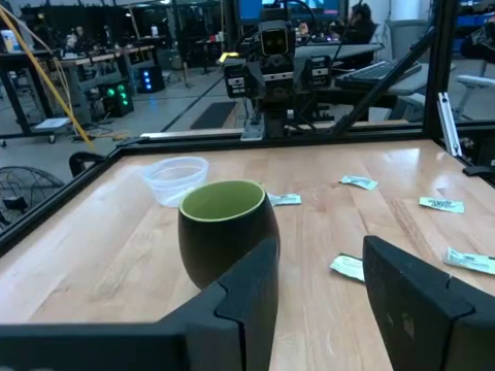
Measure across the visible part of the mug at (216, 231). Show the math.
Actual span ≈ 9.5 cm
Edge pixels: (179, 247), (271, 208)
Apparent span = √((271 - 179)² + (247 - 208)²) = 100 px
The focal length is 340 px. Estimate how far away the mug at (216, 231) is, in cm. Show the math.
Distance = focal length × actual span / apparent span = 340 × 9.5 / 100 = 32.3 cm
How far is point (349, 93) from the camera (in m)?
1.008
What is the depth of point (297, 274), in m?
0.381
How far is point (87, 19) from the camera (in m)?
3.726
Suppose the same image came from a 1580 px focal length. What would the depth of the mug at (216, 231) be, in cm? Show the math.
Distance = focal length × actual span / apparent span = 1580 × 9.5 / 100 = 150.1 cm
